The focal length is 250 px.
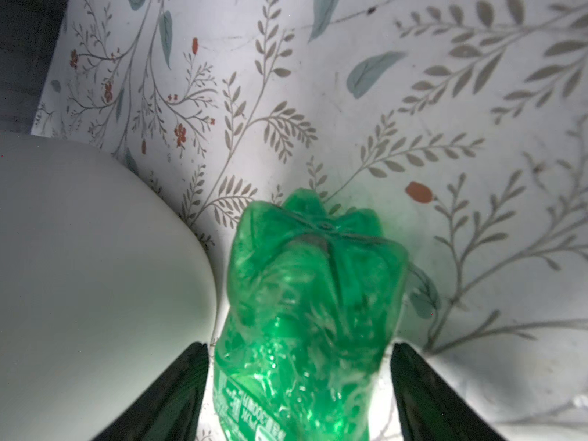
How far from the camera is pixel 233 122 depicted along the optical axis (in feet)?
0.456

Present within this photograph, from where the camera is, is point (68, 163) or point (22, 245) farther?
point (68, 163)

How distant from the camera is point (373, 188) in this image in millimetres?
101

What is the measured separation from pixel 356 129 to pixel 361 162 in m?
0.013

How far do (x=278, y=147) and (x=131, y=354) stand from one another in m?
0.107

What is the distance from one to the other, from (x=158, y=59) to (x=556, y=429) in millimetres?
259

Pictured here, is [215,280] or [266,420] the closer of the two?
[266,420]

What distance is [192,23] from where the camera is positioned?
0.484 feet

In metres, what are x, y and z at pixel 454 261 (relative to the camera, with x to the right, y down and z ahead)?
(0.058, 0.014, 0.088)

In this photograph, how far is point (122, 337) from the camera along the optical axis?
4.07 inches

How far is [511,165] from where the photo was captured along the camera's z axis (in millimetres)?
76

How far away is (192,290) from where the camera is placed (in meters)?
0.134

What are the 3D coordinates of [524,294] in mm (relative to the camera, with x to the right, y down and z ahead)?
(75, 22, 78)

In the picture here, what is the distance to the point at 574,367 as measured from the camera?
0.243ft

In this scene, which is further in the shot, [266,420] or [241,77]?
[241,77]

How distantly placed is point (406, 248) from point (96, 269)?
0.126 meters

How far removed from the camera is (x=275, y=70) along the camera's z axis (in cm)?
12.0

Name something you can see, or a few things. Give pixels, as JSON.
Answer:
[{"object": "green bottle", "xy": [311, 290]}]
